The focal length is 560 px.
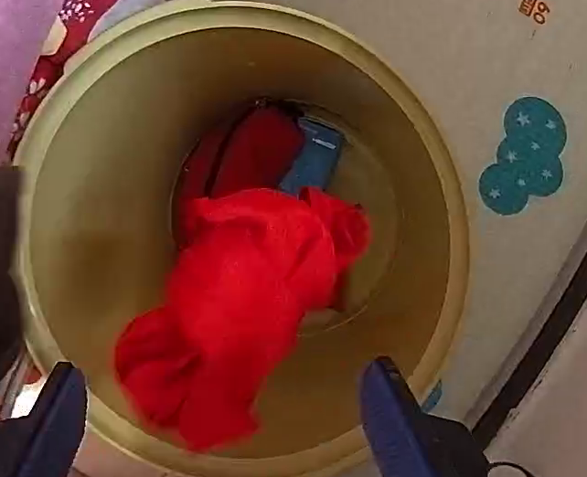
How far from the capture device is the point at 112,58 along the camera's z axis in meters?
0.308

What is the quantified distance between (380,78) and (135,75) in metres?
0.163

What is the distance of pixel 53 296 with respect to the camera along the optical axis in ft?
1.158

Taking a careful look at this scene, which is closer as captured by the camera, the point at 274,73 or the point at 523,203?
the point at 274,73

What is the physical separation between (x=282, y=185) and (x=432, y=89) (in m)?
0.186

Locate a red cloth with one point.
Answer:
(242, 302)

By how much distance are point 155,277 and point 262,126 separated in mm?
169

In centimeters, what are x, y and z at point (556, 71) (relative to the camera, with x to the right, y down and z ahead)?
(27.7, -16.9, 52.0)

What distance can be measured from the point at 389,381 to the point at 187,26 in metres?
0.254

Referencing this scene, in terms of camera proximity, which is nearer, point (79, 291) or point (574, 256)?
point (79, 291)

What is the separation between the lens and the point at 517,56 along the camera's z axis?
1.723 ft

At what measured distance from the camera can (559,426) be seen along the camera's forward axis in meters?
0.432

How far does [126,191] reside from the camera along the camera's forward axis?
1.535 feet

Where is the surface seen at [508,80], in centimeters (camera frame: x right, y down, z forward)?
(22.3, -15.8, 53.0)

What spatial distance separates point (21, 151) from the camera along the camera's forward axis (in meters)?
0.307

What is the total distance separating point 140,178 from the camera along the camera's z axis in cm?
48.5

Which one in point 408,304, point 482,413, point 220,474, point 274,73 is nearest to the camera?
point 220,474

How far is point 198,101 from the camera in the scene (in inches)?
18.49
